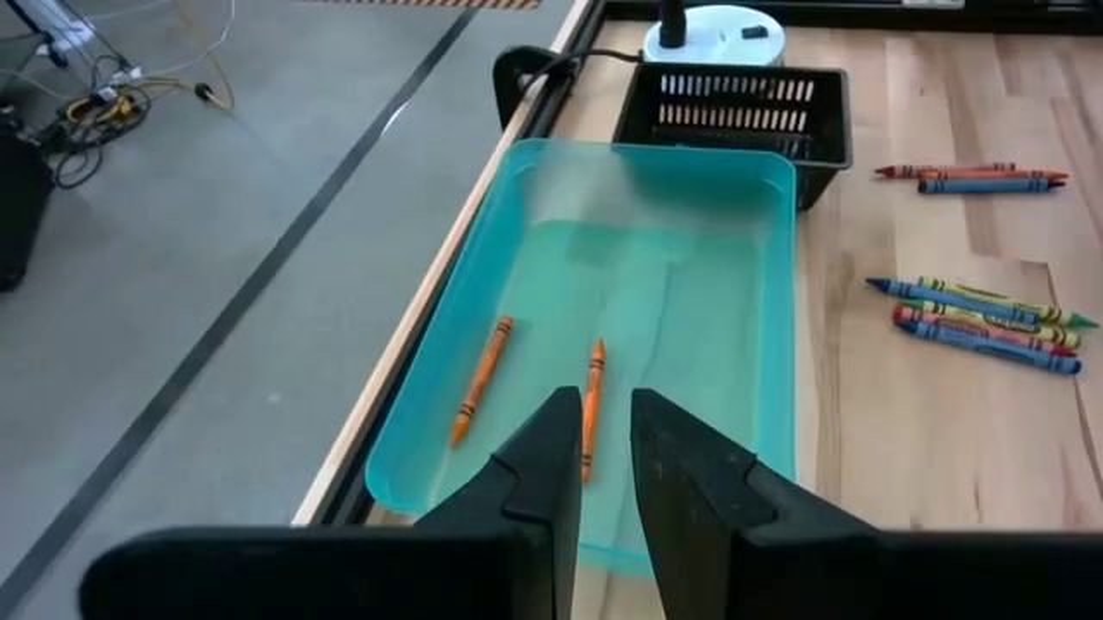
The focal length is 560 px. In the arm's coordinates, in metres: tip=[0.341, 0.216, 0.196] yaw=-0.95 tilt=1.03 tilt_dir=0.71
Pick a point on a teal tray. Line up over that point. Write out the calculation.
Teal tray: at (626, 250)
Spot straight below the gripper: (642, 617)
Gap right in the picture ≈ 0.011 m (measured parallel to the ground, though from here the point appears left of the landing spot)
Gap up in the picture ≈ 0.232 m
Picture right, in the arm's axes = (cos(yaw), sin(yaw)) = (cos(-0.95), sin(-0.95)) = (0.582, -0.813)
Picture up, in the arm's axes = (-sin(yaw), cos(yaw)) = (0.813, 0.582)
Move = gap right * picture right + gap up * picture up = 0.011 * (0.582, -0.813) + 0.232 * (0.813, 0.582) = (0.195, 0.126) m
Goal = tip + move = (0.341, 0.216) + (0.195, 0.126) = (0.536, 0.342) m
Length of the move = sqrt(0.195^2 + 0.126^2) = 0.232 m
Lined up before the move (within 0.02 m)? 0.232 >= 0.02, so no
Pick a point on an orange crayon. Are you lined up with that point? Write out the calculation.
Orange crayon: at (504, 328)
Spot straight below the gripper: (642, 617)
Gap right in the picture ≈ -0.073 m
Gap up in the picture ≈ 0.166 m
Picture right, in the arm's axes = (cos(yaw), sin(yaw)) = (cos(-0.95), sin(-0.95)) = (0.582, -0.813)
Picture up, in the arm's axes = (-sin(yaw), cos(yaw)) = (0.813, 0.582)
Move = gap right * picture right + gap up * picture up = -0.073 * (0.582, -0.813) + 0.166 * (0.813, 0.582) = (0.092, 0.156) m
Goal = tip + move = (0.341, 0.216) + (0.092, 0.156) = (0.433, 0.372) m
Length of the move = sqrt(0.092^2 + 0.156^2) = 0.181 m
Lined up (within 0.02 m)? 0.181 >= 0.02, so no
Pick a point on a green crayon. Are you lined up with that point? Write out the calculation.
Green crayon: at (1052, 316)
Spot straight below the gripper: (642, 617)
Gap right in the picture ≈ 0.252 m
Gap up in the picture ≈ 0.148 m
Picture right, in the arm's axes = (cos(yaw), sin(yaw)) = (cos(-0.95), sin(-0.95)) = (0.582, -0.813)
Picture up, in the arm's axes = (-sin(yaw), cos(yaw)) = (0.813, 0.582)
Move = gap right * picture right + gap up * picture up = 0.252 * (0.582, -0.813) + 0.148 * (0.813, 0.582) = (0.267, -0.119) m
Goal = tip + move = (0.341, 0.216) + (0.267, -0.119) = (0.608, 0.097) m
Length of the move = sqrt(0.267^2 + (-0.119)^2) = 0.292 m
Lined up (within 0.02 m)? 0.292 >= 0.02, so no
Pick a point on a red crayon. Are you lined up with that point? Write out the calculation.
Red crayon: at (905, 312)
Spot straight below the gripper: (642, 617)
Gap right in the picture ≈ 0.174 m
Gap up in the picture ≈ 0.159 m
Picture right, in the arm's axes = (cos(yaw), sin(yaw)) = (cos(-0.95), sin(-0.95)) = (0.582, -0.813)
Picture up, in the arm's axes = (-sin(yaw), cos(yaw)) = (0.813, 0.582)
Move = gap right * picture right + gap up * picture up = 0.174 * (0.582, -0.813) + 0.159 * (0.813, 0.582) = (0.231, -0.049) m
Goal = tip + move = (0.341, 0.216) + (0.231, -0.049) = (0.572, 0.167) m
Length of the move = sqrt(0.231^2 + (-0.049)^2) = 0.236 m
Lined up (within 0.02 m)? 0.236 >= 0.02, so no
